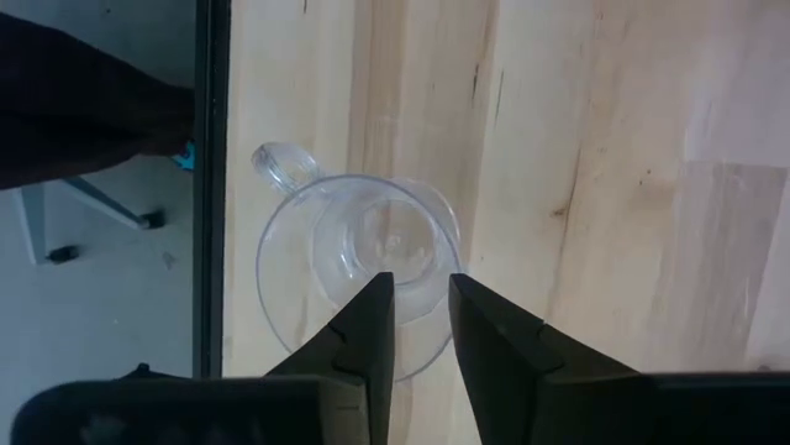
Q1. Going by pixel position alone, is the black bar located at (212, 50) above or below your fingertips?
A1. above

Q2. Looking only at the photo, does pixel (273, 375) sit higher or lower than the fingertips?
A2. lower

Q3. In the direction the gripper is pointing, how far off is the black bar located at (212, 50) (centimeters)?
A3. 14.4 cm

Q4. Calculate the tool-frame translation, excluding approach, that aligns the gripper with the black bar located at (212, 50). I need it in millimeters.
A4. left 111 mm; up 67 mm

